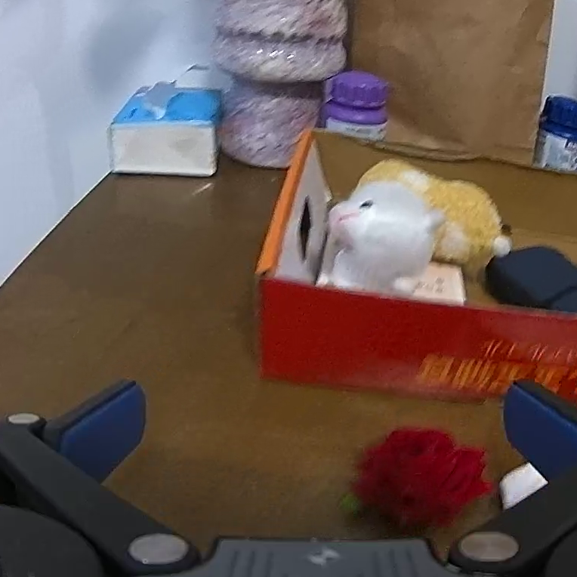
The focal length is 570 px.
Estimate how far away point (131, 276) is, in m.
0.378
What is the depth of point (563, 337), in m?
0.273
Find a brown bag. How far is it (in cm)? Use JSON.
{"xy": [452, 9], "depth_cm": 50.1}
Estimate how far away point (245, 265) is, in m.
0.404
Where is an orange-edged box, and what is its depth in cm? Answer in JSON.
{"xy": [322, 336], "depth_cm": 28.4}
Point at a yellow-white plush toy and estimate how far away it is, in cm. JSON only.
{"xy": [470, 237], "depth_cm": 36.1}
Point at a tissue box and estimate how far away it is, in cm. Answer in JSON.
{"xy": [163, 131], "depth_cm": 50.1}
